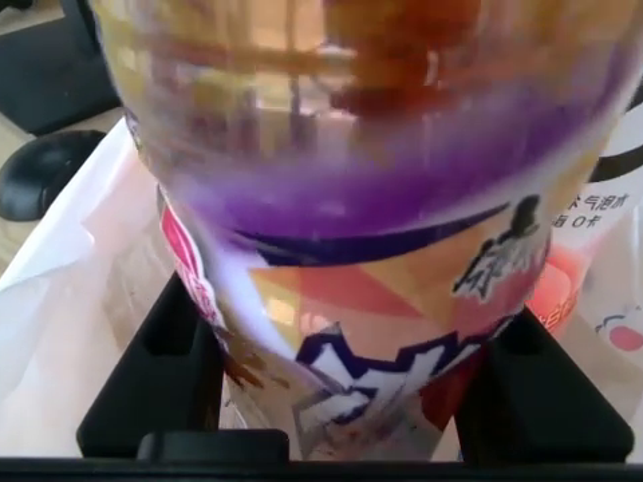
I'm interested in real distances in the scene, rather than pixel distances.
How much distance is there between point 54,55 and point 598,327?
1.512 feet

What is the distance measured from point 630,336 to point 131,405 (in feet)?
0.52

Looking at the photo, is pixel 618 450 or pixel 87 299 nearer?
pixel 618 450

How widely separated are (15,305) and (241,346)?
10.6cm

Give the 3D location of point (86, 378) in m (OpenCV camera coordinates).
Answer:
(-0.087, 0.051, 0.160)

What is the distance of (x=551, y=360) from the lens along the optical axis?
82mm

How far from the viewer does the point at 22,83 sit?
359 mm

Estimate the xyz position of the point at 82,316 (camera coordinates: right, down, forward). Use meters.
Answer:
(-0.093, 0.029, 0.167)

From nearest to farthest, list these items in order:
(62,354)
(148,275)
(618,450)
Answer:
(618,450)
(62,354)
(148,275)

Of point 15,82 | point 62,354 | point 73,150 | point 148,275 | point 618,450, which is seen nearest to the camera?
point 618,450

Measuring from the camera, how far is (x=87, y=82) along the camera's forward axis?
1.175ft

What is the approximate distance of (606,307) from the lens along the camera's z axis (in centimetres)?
16.2

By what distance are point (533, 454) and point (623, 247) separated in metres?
0.12

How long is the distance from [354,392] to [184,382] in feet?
0.10

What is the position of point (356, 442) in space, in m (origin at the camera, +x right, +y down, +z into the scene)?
(0.007, 0.039, 0.086)

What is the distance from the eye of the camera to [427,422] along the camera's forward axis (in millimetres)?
86

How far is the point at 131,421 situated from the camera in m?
0.07

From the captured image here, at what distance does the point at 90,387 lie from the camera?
0.16 metres

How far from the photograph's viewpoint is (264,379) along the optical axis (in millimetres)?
81

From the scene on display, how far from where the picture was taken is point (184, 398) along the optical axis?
0.239 feet

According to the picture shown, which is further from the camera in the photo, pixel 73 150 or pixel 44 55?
pixel 44 55

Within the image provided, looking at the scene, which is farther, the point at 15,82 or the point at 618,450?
the point at 15,82

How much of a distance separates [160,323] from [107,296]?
10.7 cm
